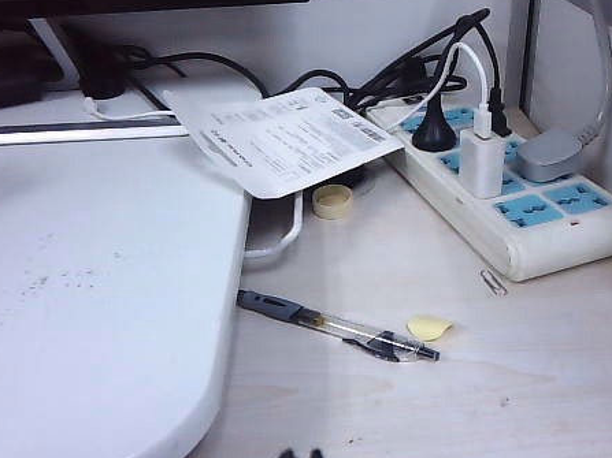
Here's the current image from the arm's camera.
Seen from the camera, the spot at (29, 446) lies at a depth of 24.4 centimeters.
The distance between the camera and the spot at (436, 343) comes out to 35.2 centimeters.
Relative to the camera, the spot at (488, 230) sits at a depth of 39.6 centimeters.
